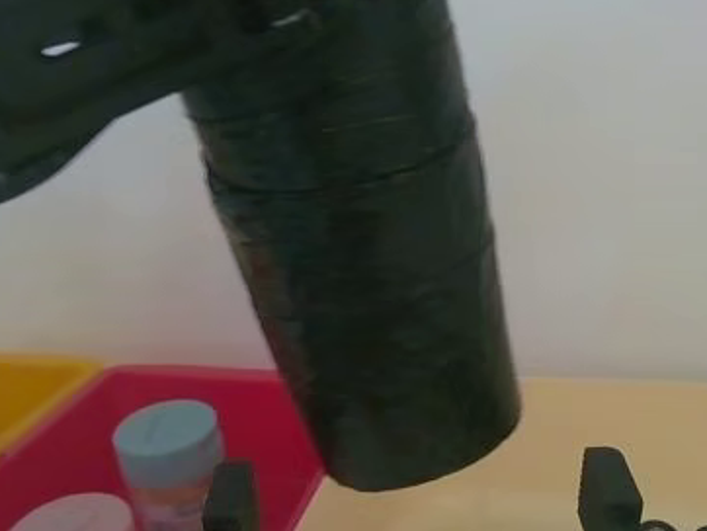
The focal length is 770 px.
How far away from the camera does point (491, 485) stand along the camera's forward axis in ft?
1.342

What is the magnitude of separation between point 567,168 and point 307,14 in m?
0.299

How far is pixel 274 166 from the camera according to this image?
0.411 feet

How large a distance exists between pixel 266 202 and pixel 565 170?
279 millimetres

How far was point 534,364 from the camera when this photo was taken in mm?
426

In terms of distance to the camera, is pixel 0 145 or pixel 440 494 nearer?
pixel 0 145

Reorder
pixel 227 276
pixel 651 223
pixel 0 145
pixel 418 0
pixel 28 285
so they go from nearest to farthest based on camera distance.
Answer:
pixel 0 145
pixel 418 0
pixel 651 223
pixel 227 276
pixel 28 285

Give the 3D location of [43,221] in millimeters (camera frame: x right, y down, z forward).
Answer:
(-197, -27, 502)

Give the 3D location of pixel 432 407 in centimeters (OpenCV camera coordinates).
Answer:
(1.5, 2.7, 14.4)

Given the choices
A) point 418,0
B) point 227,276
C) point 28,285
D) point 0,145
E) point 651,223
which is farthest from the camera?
point 28,285

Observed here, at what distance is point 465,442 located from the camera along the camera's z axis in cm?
14.9

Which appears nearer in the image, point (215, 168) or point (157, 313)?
point (215, 168)

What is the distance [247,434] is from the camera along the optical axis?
0.442m

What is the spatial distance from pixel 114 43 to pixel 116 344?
44.8 cm

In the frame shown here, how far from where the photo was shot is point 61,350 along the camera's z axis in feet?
1.761

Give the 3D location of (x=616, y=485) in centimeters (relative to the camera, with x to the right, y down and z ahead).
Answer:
(5.5, 4.6, 15.6)

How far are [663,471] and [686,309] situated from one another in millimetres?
85

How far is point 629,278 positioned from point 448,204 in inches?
11.27

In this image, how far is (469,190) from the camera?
0.439 ft

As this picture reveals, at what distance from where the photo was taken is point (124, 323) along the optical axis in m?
0.512

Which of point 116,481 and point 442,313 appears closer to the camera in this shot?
point 442,313

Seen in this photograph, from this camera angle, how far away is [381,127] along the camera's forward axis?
12.2 cm

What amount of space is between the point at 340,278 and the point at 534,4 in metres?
0.265
